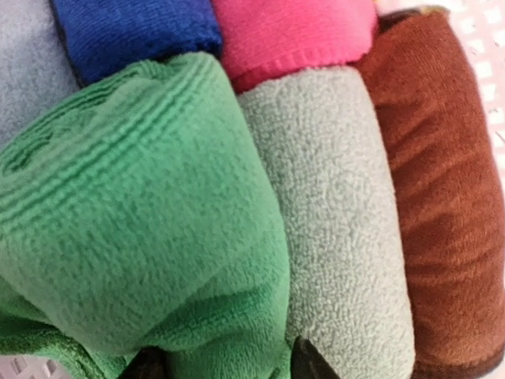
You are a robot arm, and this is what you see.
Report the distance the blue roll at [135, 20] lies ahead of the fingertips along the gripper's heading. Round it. 2 cm
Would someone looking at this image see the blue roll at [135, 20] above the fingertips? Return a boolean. true
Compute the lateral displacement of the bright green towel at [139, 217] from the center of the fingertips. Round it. 2 cm left
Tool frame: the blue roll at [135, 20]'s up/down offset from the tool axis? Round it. 10 cm up
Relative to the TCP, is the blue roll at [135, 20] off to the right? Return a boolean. false
